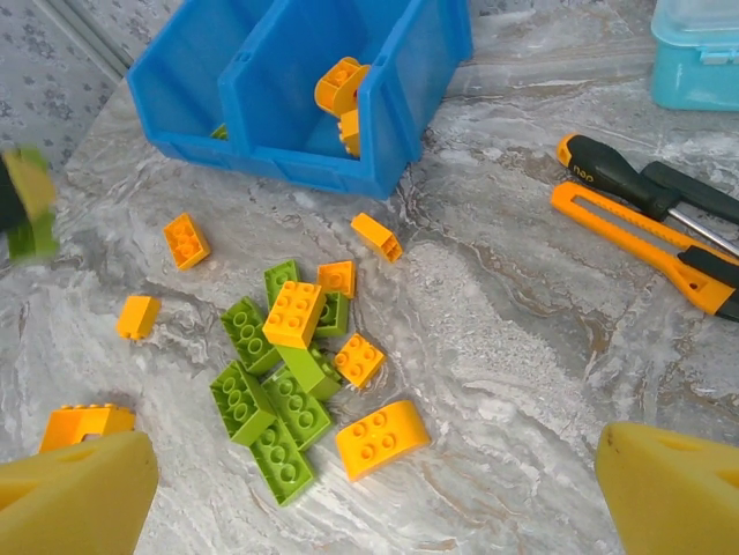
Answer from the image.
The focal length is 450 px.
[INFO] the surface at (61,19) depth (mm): 675
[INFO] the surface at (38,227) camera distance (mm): 256
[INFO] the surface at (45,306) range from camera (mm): 521
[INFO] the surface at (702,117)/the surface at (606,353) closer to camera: surface at (606,353)
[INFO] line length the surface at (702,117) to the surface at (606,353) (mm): 211
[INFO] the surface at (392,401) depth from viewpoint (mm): 333
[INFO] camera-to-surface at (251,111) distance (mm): 415
